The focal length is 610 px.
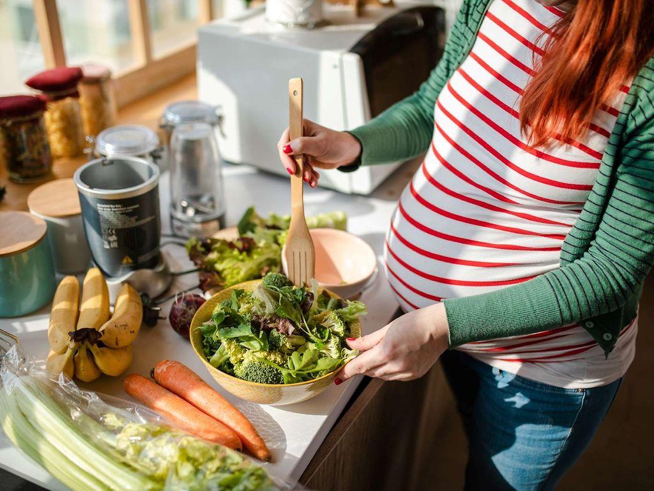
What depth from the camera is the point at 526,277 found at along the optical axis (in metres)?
0.89

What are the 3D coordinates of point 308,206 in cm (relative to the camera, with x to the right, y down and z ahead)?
(-4, -9, 144)

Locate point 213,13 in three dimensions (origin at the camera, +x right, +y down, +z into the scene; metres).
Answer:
(-0.39, -0.80, 2.11)

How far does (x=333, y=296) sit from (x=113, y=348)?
35cm

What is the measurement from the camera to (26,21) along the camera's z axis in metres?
2.99

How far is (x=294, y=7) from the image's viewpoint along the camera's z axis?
1.39 metres

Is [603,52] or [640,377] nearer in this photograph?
[603,52]

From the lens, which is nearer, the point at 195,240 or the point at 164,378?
the point at 164,378

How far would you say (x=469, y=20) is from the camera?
3.05 feet

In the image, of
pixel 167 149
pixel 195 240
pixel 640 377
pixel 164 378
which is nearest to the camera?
pixel 164 378

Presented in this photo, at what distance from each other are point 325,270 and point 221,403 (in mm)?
391

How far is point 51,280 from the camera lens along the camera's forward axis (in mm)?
1068

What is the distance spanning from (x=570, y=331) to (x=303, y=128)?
1.69 ft

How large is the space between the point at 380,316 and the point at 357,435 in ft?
0.69

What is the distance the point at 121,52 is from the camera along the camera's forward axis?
368 centimetres

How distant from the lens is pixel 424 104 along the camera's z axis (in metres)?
1.09

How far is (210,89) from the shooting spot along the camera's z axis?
4.83 ft

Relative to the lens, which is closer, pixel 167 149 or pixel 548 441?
pixel 548 441

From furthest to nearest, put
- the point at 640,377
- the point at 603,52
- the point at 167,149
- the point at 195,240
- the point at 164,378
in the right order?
the point at 640,377 → the point at 167,149 → the point at 195,240 → the point at 164,378 → the point at 603,52

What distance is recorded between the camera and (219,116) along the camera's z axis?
1360 millimetres

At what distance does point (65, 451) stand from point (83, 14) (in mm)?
3510

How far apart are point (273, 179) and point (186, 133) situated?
0.29 metres

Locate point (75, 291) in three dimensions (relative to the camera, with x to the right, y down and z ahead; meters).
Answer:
(-0.42, 0.08, 1.02)
